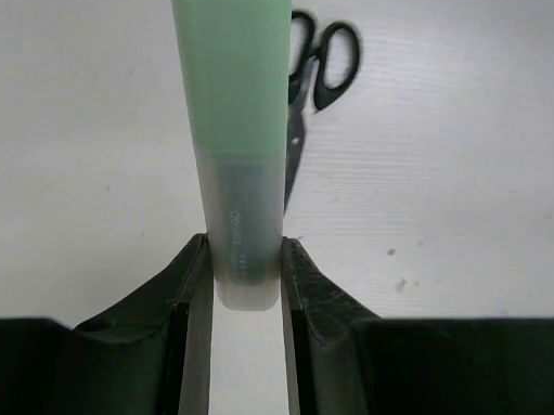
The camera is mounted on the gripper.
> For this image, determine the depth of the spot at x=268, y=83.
The spot at x=268, y=83 sits about 3.5 in away.
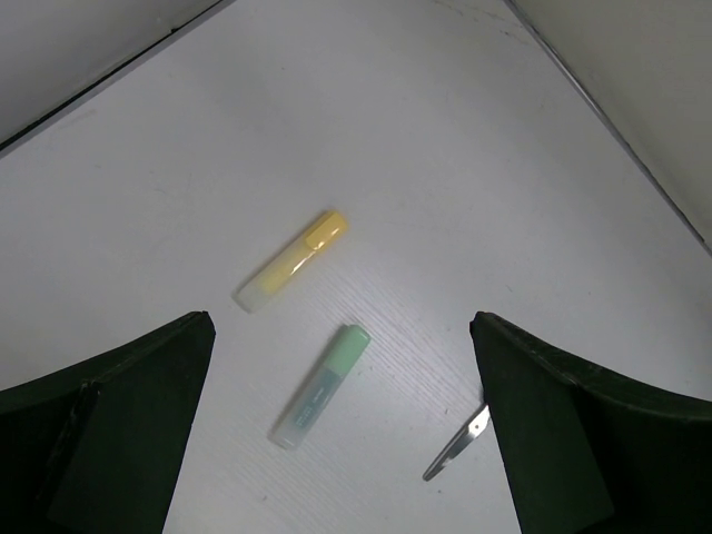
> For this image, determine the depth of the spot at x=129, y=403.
The spot at x=129, y=403 sits about 3.8 in away.
